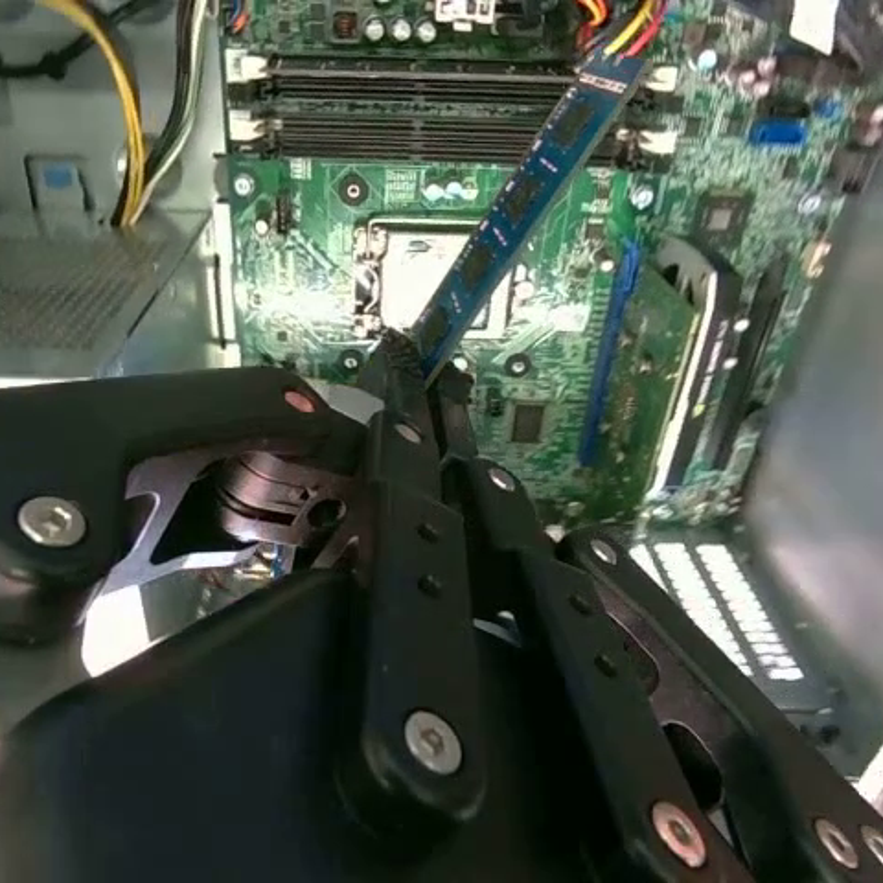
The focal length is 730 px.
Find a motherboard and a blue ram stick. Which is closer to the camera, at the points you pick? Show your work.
Motherboard: pixel (626, 357), depth ~ 29.3 cm
Blue ram stick: pixel (589, 105), depth ~ 14.3 cm
Comparison: 14.3 < 29.3
Closer: blue ram stick
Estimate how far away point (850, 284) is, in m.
0.28
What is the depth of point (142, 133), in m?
0.28
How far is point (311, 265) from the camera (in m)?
0.30
